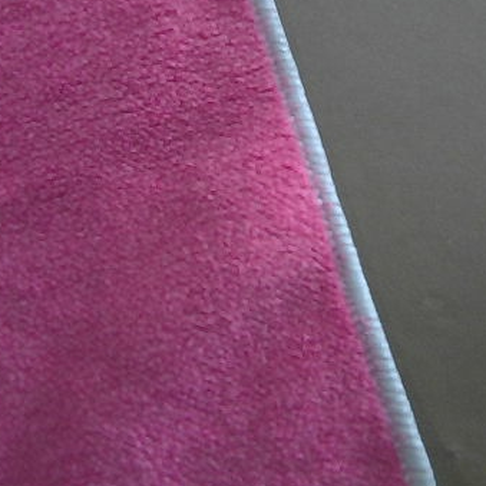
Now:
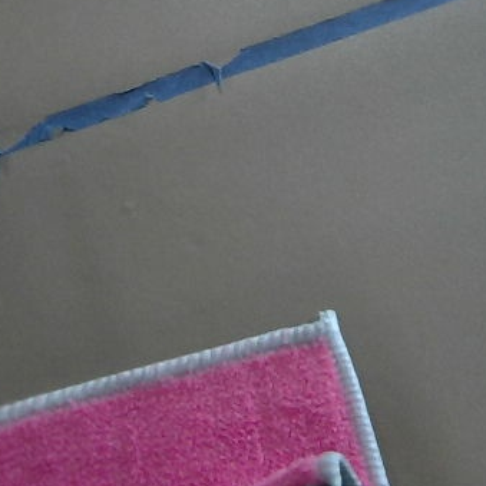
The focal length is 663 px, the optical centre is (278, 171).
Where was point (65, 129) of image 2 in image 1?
out of view
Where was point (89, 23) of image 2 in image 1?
out of view
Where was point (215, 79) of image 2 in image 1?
out of view
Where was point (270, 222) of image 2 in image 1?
out of view
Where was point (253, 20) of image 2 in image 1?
out of view
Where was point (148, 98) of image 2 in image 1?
out of view
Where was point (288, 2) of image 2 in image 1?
out of view
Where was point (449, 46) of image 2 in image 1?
out of view
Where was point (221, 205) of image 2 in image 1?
out of view
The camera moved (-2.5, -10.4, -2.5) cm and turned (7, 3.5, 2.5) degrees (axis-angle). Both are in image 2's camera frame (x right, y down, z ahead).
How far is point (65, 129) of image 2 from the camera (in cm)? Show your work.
Match in image 1: out of view, so can't triangulate
Depth: about 25.8 cm
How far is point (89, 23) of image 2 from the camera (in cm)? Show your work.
Match in image 1: out of view, so can't triangulate
Depth: about 27.3 cm
